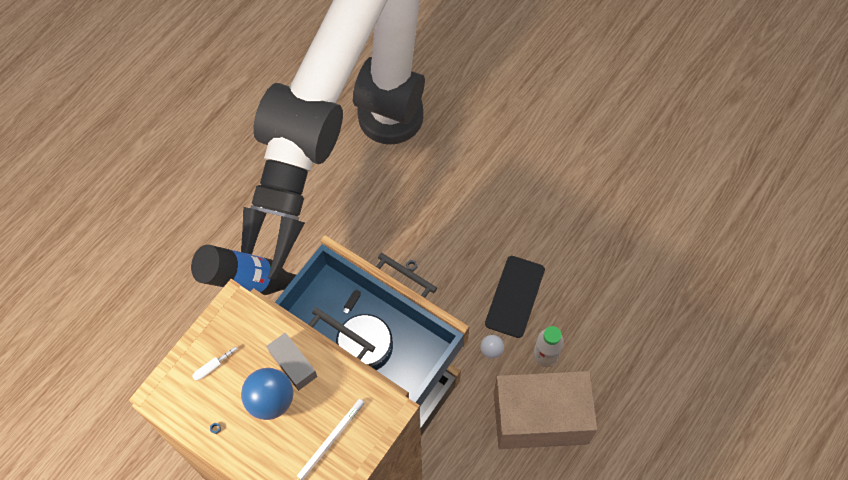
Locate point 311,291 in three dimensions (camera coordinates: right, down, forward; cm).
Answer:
(-17.7, 8.1, 153.1)

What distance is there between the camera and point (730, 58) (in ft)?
6.76

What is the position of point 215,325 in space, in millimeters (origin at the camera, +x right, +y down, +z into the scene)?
(-285, 117, 1327)

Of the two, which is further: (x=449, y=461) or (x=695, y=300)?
(x=695, y=300)

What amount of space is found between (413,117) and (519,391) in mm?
622

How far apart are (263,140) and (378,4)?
0.948ft

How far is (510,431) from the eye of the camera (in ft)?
5.29

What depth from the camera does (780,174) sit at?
76.24 inches

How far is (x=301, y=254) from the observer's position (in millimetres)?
1867

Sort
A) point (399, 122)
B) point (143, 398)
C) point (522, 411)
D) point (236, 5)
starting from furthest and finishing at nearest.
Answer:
point (236, 5), point (399, 122), point (522, 411), point (143, 398)

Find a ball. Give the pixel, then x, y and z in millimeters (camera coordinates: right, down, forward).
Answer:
(267, 393), at (-196, 192, 1217)

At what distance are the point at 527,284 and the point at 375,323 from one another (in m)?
0.45

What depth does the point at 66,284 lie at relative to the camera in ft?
6.04

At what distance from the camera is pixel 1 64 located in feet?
6.78

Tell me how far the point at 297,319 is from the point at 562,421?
52.5 centimetres

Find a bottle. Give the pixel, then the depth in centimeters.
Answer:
[548,347], 168.9 centimeters

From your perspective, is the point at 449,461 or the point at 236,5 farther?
the point at 236,5

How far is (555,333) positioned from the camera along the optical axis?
1.68 m

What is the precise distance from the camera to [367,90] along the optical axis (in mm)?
1873
